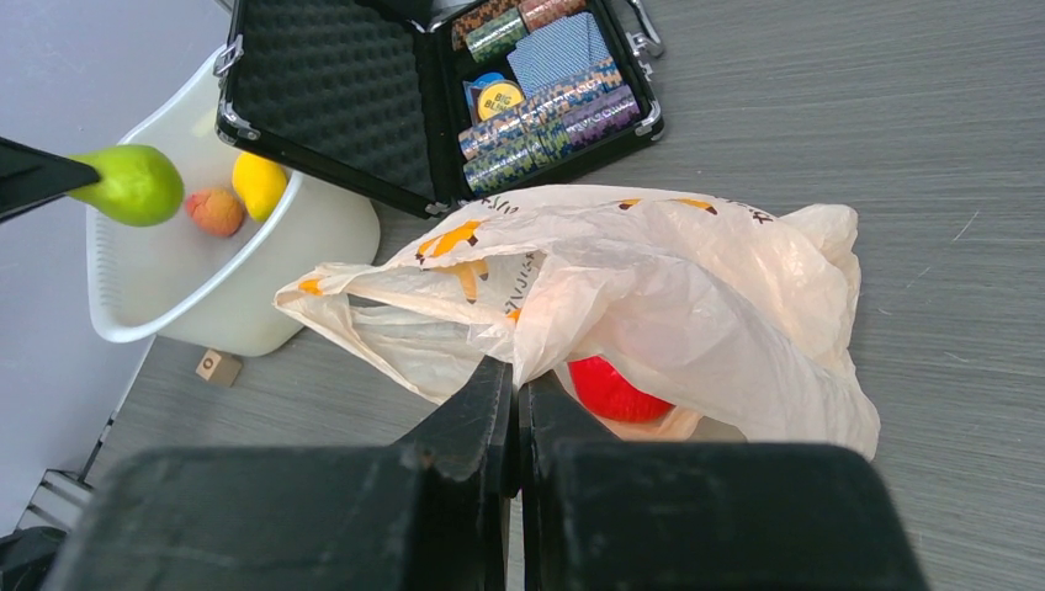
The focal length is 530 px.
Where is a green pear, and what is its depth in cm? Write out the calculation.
Position in the image: (139, 191)
Edges: (126, 144), (126, 224)
Size in pixels = 224 - 144 = 80 px
Actual size ≈ 6.9 cm
Depth = focal length × actual size / size in pixels = 530 × 6.9 / 80 = 45.7 cm
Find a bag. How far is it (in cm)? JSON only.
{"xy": [687, 286], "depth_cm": 17.1}
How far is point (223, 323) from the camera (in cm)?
51.2
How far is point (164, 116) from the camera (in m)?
0.65
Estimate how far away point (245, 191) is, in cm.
66.6
